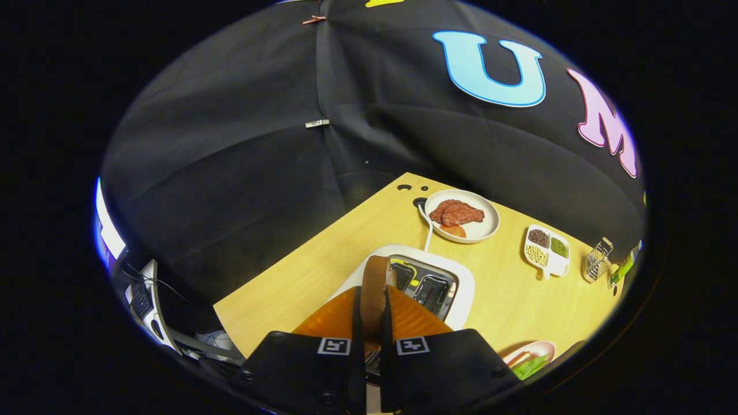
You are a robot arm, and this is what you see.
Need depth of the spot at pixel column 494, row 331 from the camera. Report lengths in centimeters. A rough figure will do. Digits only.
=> 21
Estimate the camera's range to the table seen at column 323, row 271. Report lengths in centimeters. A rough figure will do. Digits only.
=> 35
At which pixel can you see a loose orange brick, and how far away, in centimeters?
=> not in frame
